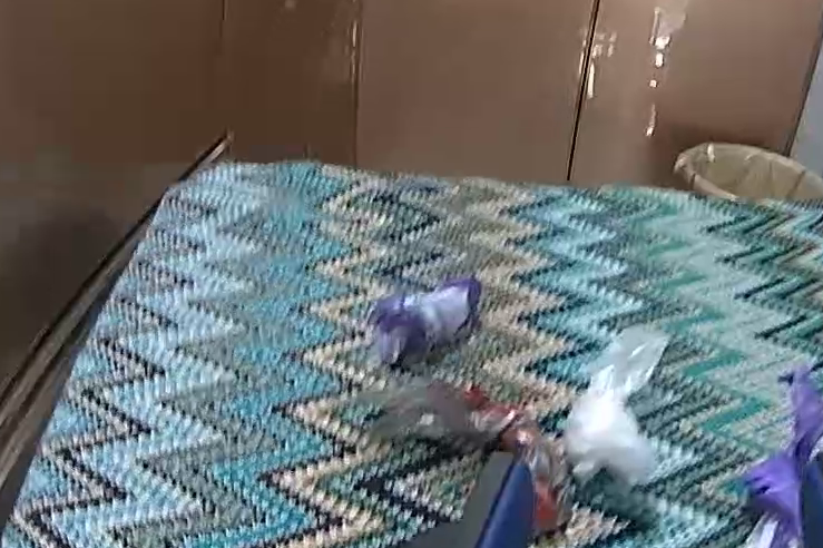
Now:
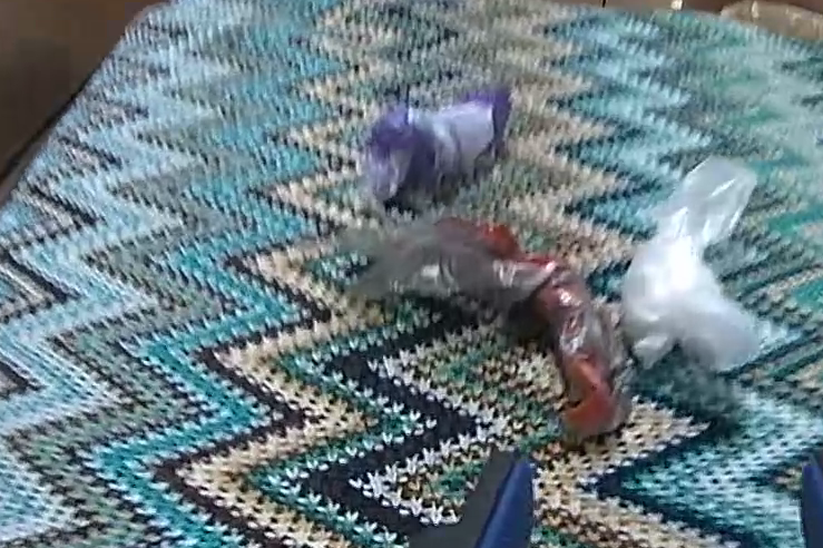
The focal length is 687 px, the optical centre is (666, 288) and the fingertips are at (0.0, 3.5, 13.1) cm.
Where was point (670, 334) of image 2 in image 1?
[598, 461]
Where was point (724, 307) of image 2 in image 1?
[636, 442]
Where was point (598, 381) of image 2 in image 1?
[545, 494]
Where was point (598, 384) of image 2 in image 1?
[545, 496]
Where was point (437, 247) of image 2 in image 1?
[429, 405]
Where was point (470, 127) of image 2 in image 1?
[451, 307]
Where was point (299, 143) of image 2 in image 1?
[319, 315]
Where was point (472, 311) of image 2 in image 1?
[458, 447]
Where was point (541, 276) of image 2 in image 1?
[505, 422]
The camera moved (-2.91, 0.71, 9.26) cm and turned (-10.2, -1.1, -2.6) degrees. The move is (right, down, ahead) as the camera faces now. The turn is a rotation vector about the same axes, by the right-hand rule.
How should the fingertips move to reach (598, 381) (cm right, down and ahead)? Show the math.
Same point in image 1: (545, 494)
Lens distortion: too large to triangulate
Depth by eye ≈ 20.6 cm
Right of the camera = (x − centre x) × depth ÷ focal length = (598 − 666) × 20.6 ÷ 687 = -2.0 cm
Down from the camera = (y − centre y) × depth ÷ focal length = (381 − 288) × 20.6 ÷ 687 = 2.8 cm
From the fingertips = (right, down, depth) − fingertips = (-2.0, 2.8, 20.6) − (0.0, 3.5, 13.1) = (-2.0, -0.7, 7.5) cm
If I closed now, would that point be between the fingertips? no
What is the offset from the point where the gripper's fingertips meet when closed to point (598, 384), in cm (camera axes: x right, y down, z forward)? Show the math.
Same point in image 1: (545, 496)
Lens distortion: too large to triangulate
Depth by eye ≈ 20.6 cm
Right of the camera = (x − centre x) × depth ÷ focal length = (598 − 666) × 20.6 ÷ 687 = -2.0 cm
Down from the camera = (y − centre y) × depth ÷ focal length = (384 − 288) × 20.6 ÷ 687 = 2.9 cm
From the fingertips = (right, down, depth) − fingertips = (-2.0, 2.9, 20.6) − (0.0, 3.5, 13.1) = (-2.0, -0.6, 7.5) cm
If I closed now, would that point be between the fingertips? no
